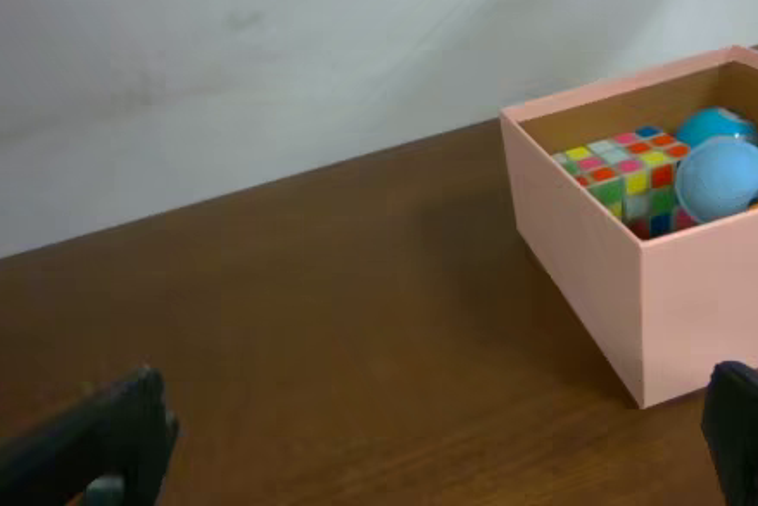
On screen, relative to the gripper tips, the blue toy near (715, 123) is higher.
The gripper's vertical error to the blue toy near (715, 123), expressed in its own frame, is 53 mm down.
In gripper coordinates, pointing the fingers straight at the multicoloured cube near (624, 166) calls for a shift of 122 mm right and 75 mm down.
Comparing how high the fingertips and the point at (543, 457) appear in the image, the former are higher.
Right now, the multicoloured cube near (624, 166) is 311 mm from the gripper tips.
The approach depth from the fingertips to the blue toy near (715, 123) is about 300 mm.
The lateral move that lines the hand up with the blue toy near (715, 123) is 190 mm right.
